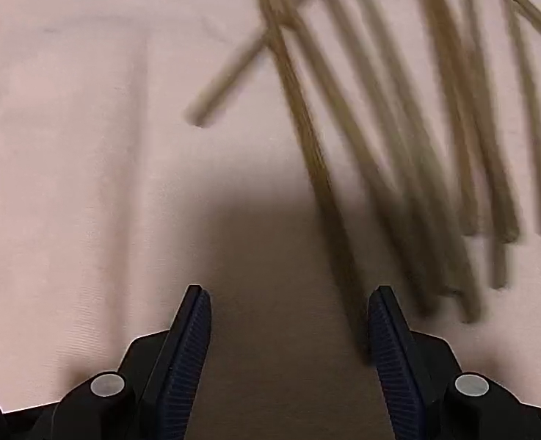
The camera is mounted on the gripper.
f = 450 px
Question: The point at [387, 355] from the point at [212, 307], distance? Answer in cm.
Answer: 5.6

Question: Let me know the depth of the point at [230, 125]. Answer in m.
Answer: 0.165

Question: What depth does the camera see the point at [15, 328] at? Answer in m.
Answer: 0.123

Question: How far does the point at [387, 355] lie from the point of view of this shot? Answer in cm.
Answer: 9.7

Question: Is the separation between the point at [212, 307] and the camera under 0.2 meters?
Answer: yep

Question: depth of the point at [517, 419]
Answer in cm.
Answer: 6.4

